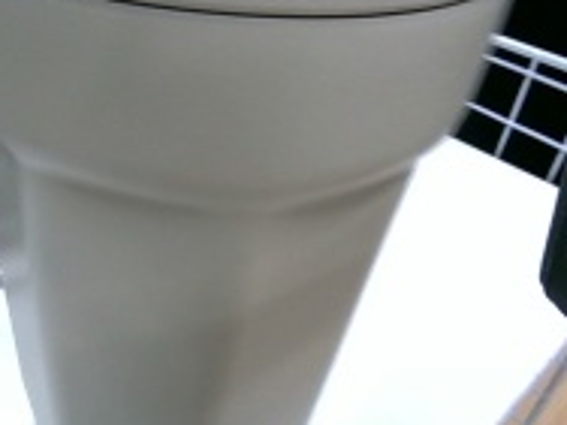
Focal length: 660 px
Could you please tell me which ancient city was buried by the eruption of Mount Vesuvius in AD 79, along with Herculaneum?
Pompeii
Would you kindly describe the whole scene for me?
A large, smooth, grey-beige object with a wide upper part and a narrower lower part fills much of the close-up view. Behind it is a bright white surface, with pale wire bars against a dark background at the upper right. A dark object shows at the right edge, and there is a bit of tan surface in the lower right corner.
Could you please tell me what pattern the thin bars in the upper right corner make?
A grid pattern
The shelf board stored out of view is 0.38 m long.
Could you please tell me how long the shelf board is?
The shelf board is 0.38 m long.
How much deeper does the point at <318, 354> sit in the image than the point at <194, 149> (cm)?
About 5 centimetres.
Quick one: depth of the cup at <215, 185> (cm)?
About 8 centimetres.
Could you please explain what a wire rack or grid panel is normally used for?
It is normally used for holding, hanging or separating things.
